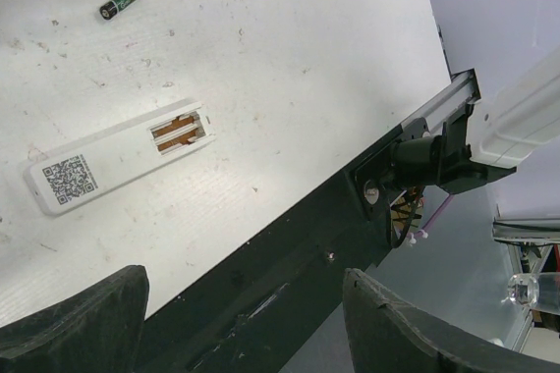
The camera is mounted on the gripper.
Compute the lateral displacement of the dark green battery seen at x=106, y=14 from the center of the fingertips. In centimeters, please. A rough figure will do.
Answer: 11 cm to the left, roughly.
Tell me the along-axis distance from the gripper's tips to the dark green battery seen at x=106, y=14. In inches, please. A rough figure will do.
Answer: Approximately 9 in.
